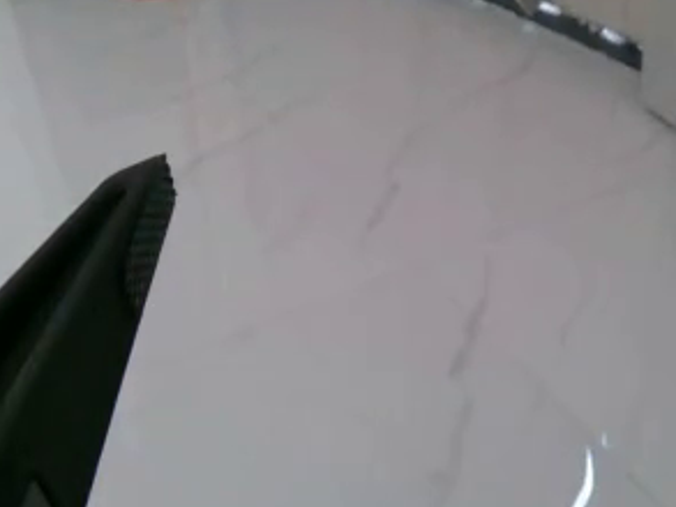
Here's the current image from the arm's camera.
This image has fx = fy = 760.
<question>which is deeper pixel [647, 261] or pixel [490, 450]</question>
<answer>Pixel [647, 261]</answer>
<question>Of pixel [575, 5] and pixel [665, 224], is the latter farther from the camera? (Y/N)</question>
<answer>N</answer>
<question>Pixel [324, 35] is how far from the camera, in centimetres?</question>
<answer>215 centimeters</answer>
<question>please estimate depth for pixel [275, 86]
Use centimetres.</question>
<answer>190 centimeters</answer>
